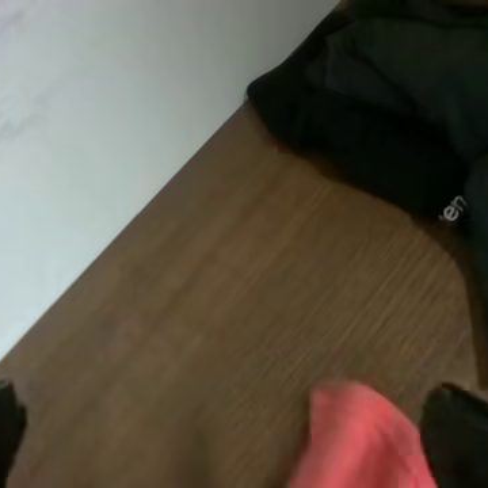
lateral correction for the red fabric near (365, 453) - Right.
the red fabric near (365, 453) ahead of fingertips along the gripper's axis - 80mm.
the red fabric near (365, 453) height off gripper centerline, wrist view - Down 111mm.
